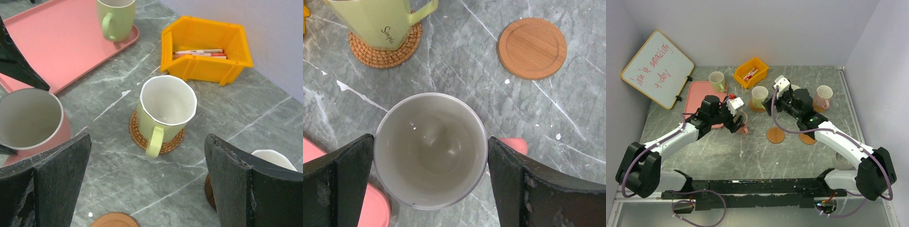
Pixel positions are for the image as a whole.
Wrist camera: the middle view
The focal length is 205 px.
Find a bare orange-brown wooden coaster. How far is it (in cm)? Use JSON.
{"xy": [531, 47], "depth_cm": 27.3}
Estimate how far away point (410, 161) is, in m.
0.169
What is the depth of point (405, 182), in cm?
15.1
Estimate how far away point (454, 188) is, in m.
0.148
